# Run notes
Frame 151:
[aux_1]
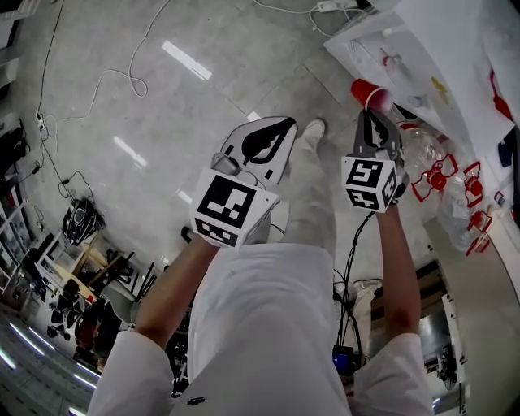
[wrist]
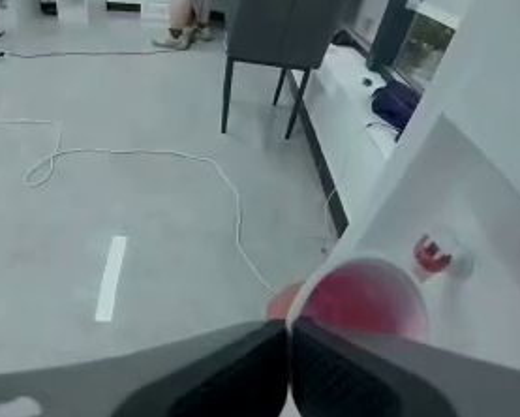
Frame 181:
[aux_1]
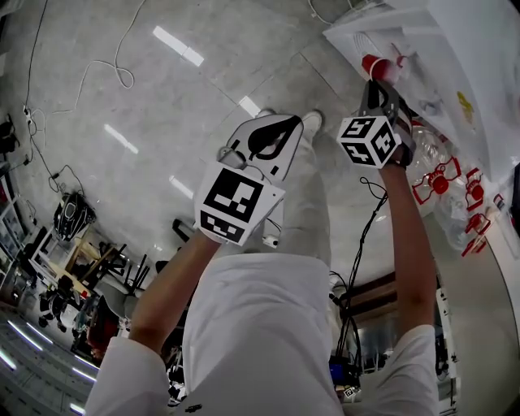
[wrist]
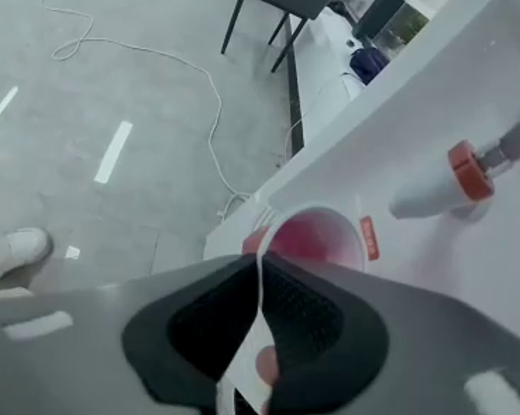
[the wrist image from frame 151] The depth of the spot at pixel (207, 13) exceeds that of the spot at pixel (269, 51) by 1037 millimetres.
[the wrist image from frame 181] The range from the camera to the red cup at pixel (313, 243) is 147 millimetres.
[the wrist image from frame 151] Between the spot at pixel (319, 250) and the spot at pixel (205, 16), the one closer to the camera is the spot at pixel (319, 250).
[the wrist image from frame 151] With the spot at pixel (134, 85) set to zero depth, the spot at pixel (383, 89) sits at -568 millimetres.
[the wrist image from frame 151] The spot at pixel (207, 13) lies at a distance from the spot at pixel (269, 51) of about 1511 millimetres.
